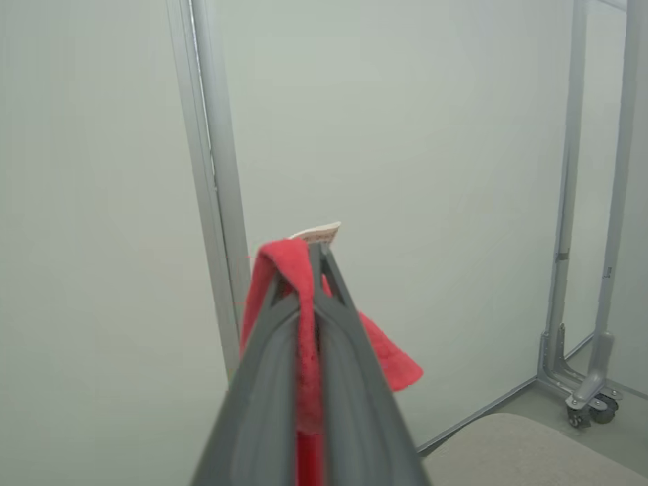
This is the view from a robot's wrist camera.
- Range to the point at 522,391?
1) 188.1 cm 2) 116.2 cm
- 2) 116.2 cm
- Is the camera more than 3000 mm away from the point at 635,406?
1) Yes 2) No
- 2) No
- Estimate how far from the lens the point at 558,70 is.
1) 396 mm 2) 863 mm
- 2) 863 mm
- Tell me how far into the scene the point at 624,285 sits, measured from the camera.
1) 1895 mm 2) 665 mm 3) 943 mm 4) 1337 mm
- 3) 943 mm
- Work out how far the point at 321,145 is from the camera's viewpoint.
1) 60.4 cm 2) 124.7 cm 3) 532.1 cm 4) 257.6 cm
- 1) 60.4 cm
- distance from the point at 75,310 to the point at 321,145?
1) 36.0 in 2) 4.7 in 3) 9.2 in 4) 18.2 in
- 4) 18.2 in
